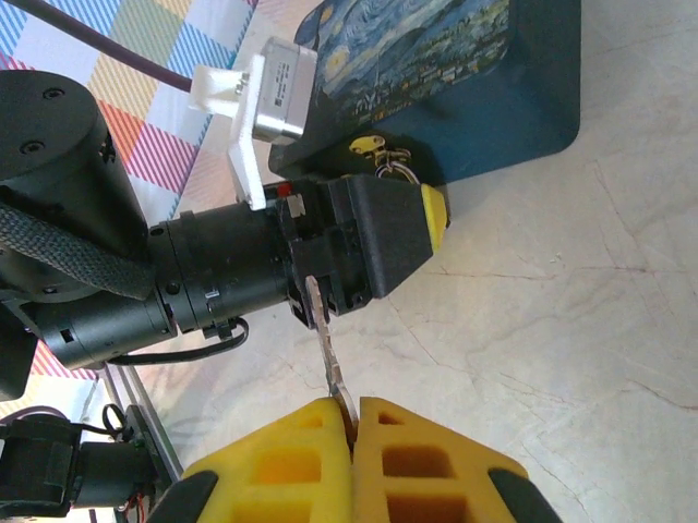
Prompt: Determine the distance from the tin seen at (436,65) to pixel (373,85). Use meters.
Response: Straight line: 0.041 meters.

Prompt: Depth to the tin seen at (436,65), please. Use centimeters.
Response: That's 18.7 centimeters.

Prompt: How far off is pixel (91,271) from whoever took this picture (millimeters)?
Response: Its depth is about 142 millimeters.

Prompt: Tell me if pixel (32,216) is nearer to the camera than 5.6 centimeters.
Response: no

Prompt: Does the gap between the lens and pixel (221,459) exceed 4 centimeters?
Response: yes

